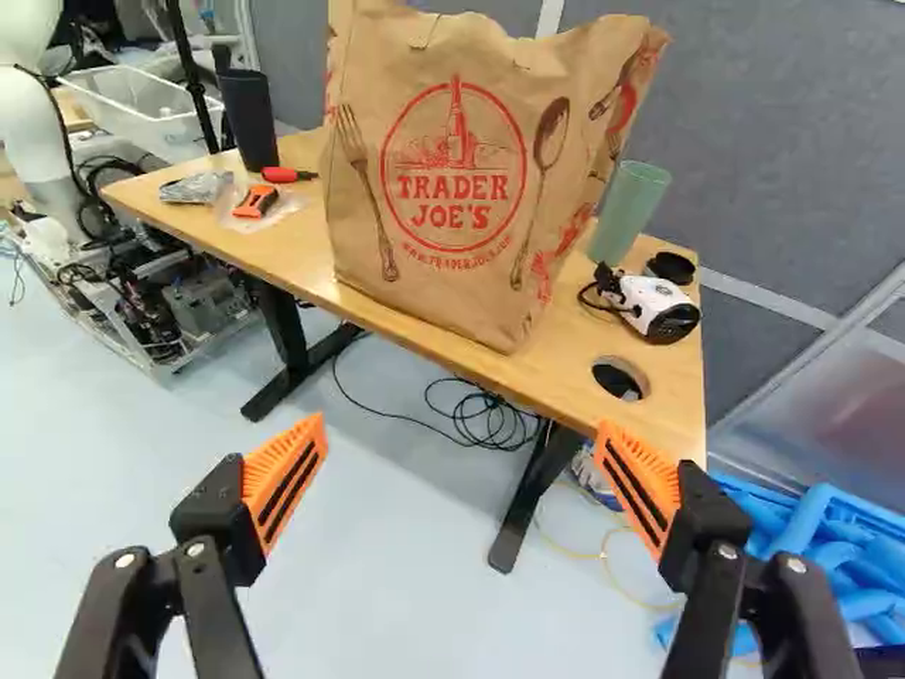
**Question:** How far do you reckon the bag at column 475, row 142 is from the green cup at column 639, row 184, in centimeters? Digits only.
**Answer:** 31.4

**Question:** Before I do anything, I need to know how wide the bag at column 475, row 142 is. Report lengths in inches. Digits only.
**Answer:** 12.9

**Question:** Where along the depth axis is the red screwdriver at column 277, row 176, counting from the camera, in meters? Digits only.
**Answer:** 0.682

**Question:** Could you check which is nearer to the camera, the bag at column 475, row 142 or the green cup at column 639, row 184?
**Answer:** bag

